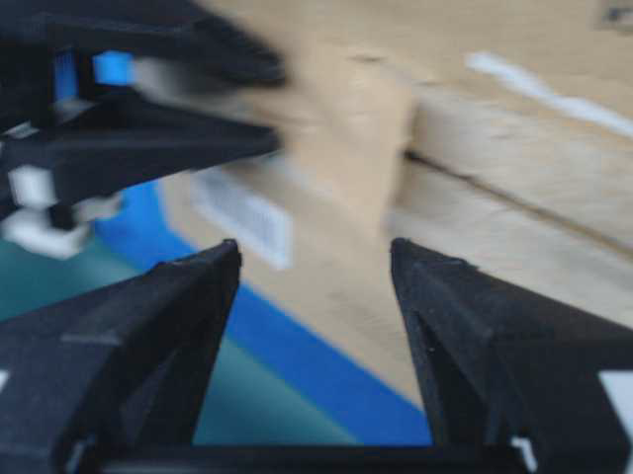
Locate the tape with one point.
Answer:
(361, 129)

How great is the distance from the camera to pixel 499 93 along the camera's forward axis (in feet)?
0.409

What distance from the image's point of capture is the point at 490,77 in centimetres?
12.5

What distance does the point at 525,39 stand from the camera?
0.114 metres

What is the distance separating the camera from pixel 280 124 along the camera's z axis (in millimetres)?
185

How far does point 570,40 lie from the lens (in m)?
0.108
